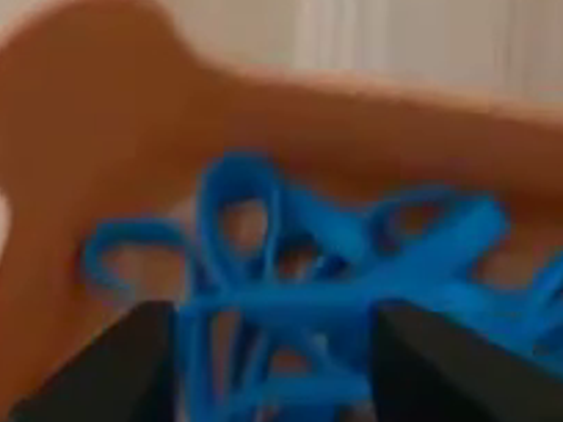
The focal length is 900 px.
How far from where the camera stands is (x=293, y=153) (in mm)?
168

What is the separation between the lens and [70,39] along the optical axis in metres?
0.143

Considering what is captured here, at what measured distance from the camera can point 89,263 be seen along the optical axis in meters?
0.172

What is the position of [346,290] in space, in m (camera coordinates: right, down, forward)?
(0.010, 0.014, 0.155)

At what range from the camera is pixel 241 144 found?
0.556 feet

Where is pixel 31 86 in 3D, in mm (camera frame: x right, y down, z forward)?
(-41, -21, 144)

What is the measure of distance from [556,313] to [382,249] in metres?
0.031

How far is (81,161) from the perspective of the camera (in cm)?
16.2

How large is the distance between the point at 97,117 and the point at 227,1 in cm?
6.3

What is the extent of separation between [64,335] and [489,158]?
0.280 ft

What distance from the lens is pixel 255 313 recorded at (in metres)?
0.157

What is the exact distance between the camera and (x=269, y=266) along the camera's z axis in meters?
0.165

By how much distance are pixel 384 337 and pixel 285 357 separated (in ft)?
0.205

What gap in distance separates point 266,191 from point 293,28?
1.98 inches

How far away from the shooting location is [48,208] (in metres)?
0.159

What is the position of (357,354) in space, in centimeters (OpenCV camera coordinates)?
(1.2, 2.5, 15.6)

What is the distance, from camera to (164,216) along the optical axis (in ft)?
0.582
